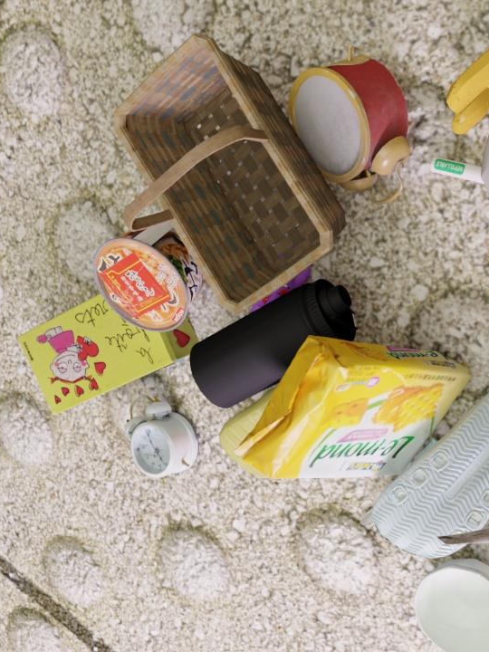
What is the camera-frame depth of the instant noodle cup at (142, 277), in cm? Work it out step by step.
Opposite edges: (115, 237), (172, 330)
Actual size parallel to the image plane ≈ 12.8 cm
Size in pixels = √((172 − 115)² + (330 − 237)²) = 109 px
Focal length ≈ 830 px
Distance from the camera = focal length × actual size / size in pixels = 830 × 12.8 / 109 = 97.5 cm
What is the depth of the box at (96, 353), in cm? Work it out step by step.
Opposite edges: (39, 386), (188, 318)
Actual size parallel to the image plane ≈ 21.5 cm
Size in pixels = √((188 − 39)² + (386 − 318)²) = 164 px
Distance from the camera = focal length × actual size / size in pixels = 830 × 21.5 / 164 = 108.8 cm
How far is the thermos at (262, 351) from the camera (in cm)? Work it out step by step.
Opposite edges: (196, 384), (351, 298)
Actual size parallel to the image plane ≈ 20.0 cm
Size in pixels = √((351 − 196)² + (384 − 298)²) = 177 px
Distance from the camera = focal length × actual size / size in pixels = 830 × 20.0 / 177 = 93.8 cm
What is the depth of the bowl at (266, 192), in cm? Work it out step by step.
Opposite edges: (231, 146), (292, 243)
Actual size parallel to the image plane ≈ 13.0 cm
Size in pixels = √((292 − 231)² + (243 − 146)²) = 115 px
Distance from the camera = focal length × actual size / size in pixels = 830 × 13.0 / 115 = 93.8 cm
